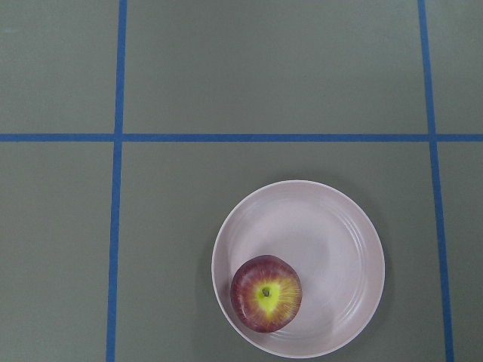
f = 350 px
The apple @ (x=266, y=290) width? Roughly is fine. 3 in wide.
